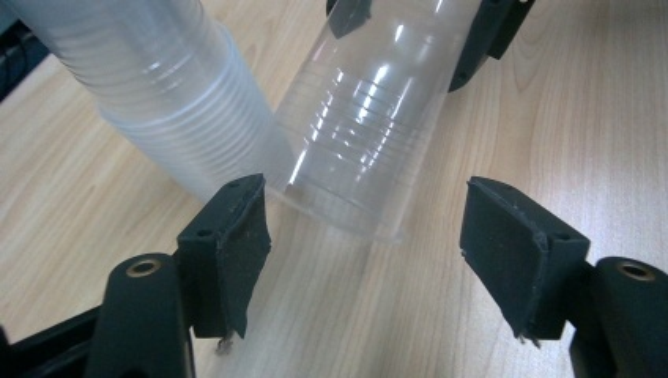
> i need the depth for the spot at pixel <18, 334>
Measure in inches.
8.3
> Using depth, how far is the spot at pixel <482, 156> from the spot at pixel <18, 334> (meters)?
0.307
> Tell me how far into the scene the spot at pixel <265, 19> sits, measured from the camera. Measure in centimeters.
32.6
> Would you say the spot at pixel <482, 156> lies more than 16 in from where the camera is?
No.
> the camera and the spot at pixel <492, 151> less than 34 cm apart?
Yes.
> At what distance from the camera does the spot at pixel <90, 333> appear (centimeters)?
6.3
